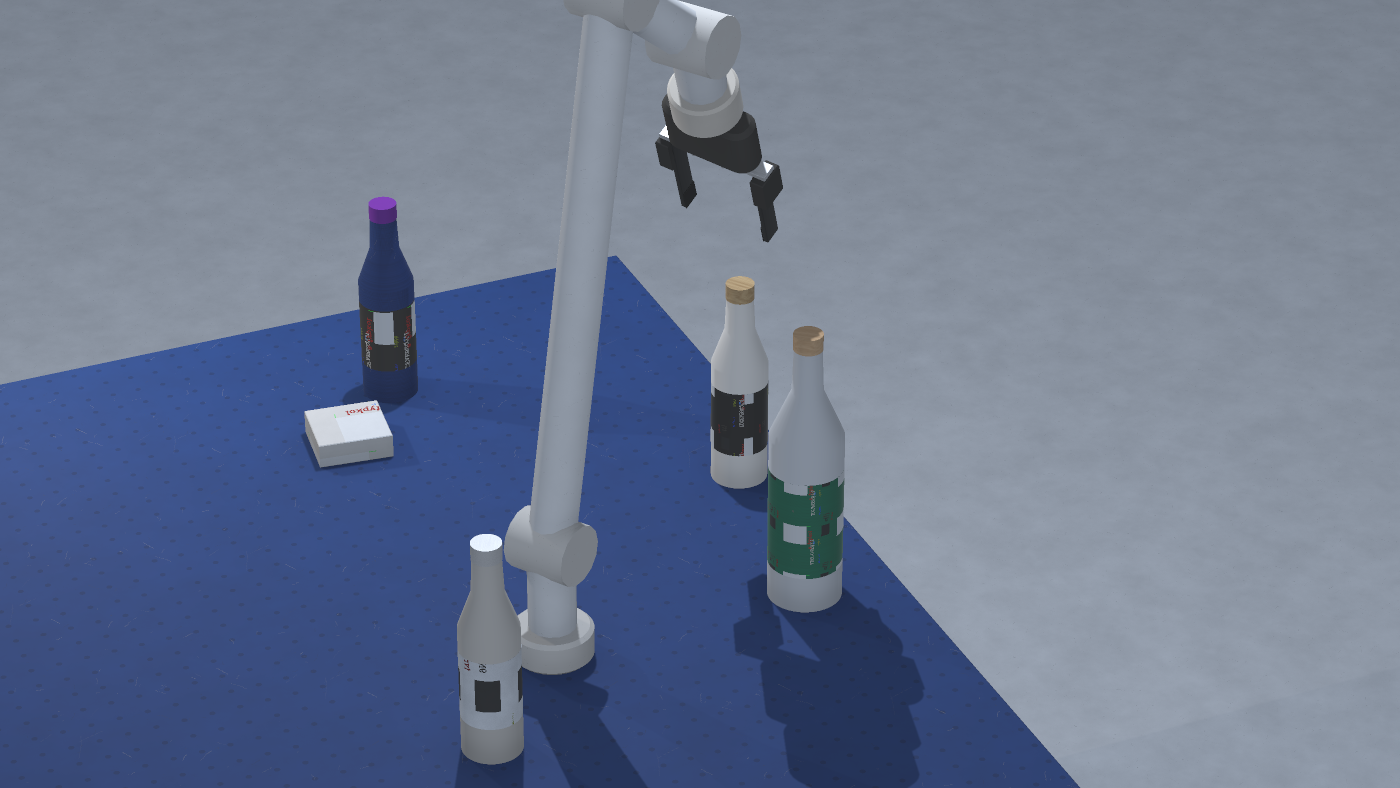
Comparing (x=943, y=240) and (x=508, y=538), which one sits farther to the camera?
(x=943, y=240)

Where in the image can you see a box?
(348,433)

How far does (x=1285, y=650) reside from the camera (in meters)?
5.310

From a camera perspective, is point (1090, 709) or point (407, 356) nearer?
point (407, 356)

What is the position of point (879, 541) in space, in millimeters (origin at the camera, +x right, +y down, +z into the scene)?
(248, 204, 5539)

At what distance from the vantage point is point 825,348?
599.5cm

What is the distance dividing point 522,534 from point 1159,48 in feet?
10.619

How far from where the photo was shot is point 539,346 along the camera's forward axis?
4.475 meters

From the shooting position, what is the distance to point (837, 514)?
397.7 cm

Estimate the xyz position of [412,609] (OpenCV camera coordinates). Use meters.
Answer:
(-0.289, 0.217, 4.023)

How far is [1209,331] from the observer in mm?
6039

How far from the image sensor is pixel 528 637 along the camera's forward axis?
3.918 m

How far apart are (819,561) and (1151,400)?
195.8 cm

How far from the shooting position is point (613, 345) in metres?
4.477

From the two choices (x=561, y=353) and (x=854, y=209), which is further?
(x=854, y=209)

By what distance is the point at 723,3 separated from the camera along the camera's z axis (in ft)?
23.064

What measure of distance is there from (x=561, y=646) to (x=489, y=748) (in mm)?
162

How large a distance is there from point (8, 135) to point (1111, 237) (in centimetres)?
182.0
